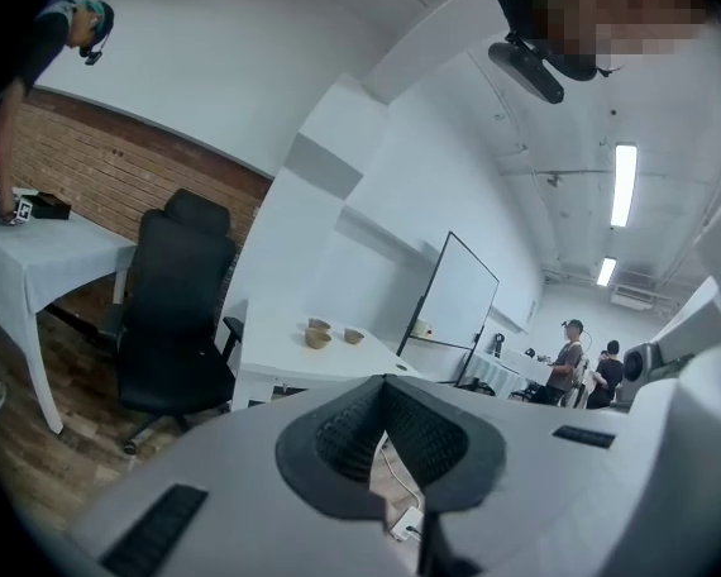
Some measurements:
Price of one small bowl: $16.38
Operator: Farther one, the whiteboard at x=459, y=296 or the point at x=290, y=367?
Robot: the whiteboard
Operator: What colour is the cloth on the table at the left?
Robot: The cloth looks white or pale grey.
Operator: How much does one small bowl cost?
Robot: One small bowl costs $16.38.
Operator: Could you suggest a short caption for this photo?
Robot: A gripper's-eye view of a busy white-walled workspace.
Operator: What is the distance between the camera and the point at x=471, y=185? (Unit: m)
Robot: 1.59 m
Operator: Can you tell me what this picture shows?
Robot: It is a wide-angle view past a gripper into a bright room with tables, an office chair, a few small bowls, a whiteboard and several people.
